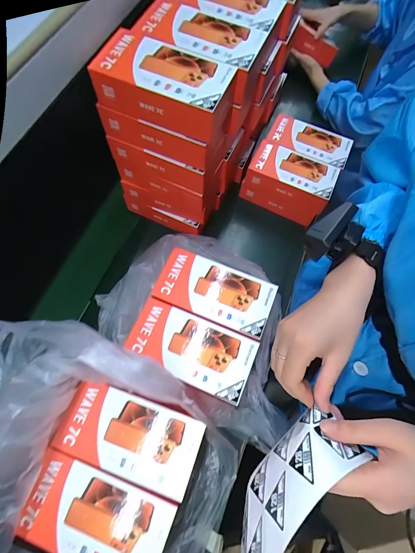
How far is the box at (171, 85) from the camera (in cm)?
44.2
